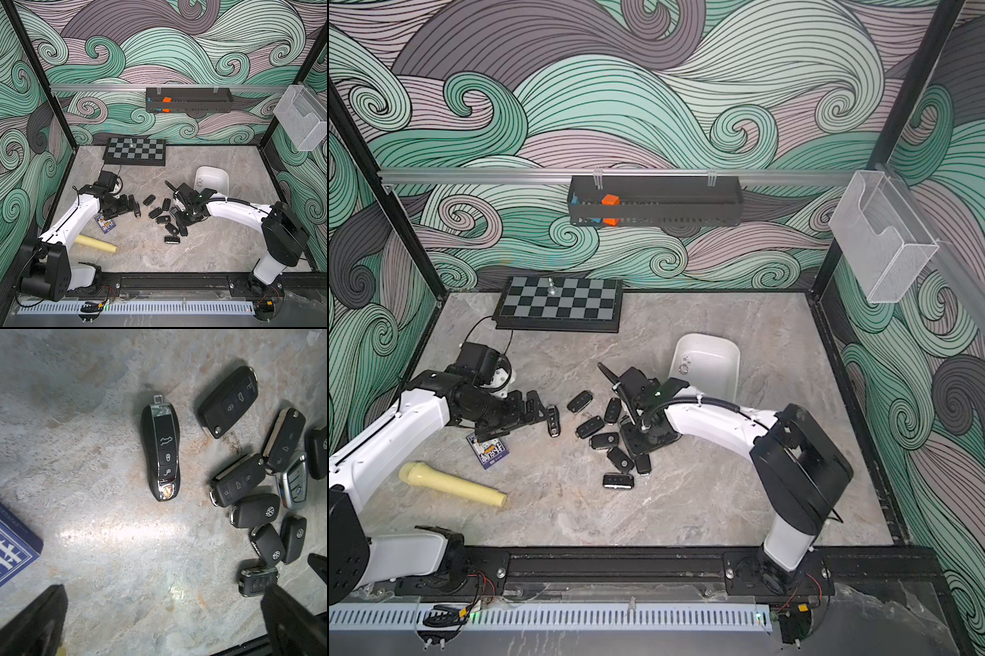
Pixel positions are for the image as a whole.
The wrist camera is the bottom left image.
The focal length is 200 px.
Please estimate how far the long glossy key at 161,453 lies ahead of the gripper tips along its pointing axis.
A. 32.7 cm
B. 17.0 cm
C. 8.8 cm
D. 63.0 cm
C
